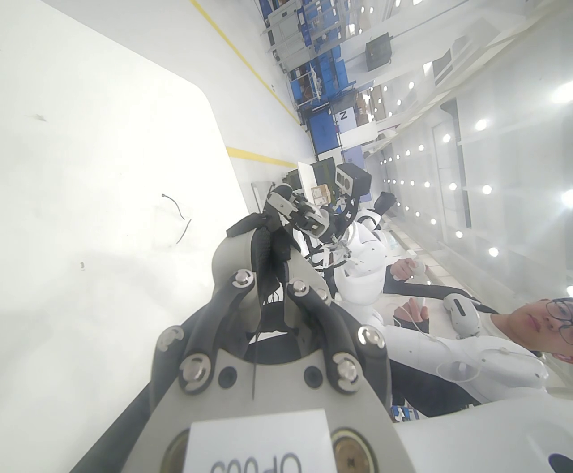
please estimate depth for point 210,19
Report lengths in meters. Roughly is fine. Return JSON.
Answer: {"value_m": 2.2}
Estimate the distance from the camera to point 153,53. Report lengths in meters. Roughly is fine. Return JSON.
Answer: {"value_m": 1.4}
What depth does the camera see point 421,58 at? Report lengths in meters. Roughly is fine. Return JSON.
Answer: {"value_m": 4.5}
